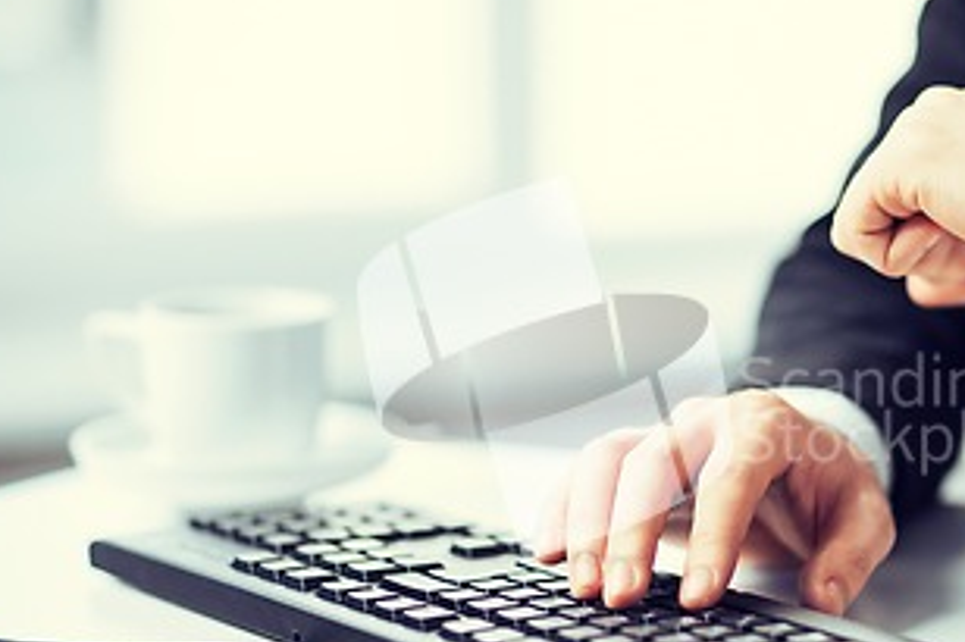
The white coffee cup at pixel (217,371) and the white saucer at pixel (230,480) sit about 5 centimetres from each other.
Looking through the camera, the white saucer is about 139 centimetres away.
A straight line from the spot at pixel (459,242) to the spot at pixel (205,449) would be 16 centimetres long.
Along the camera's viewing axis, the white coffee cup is 140 centimetres out.
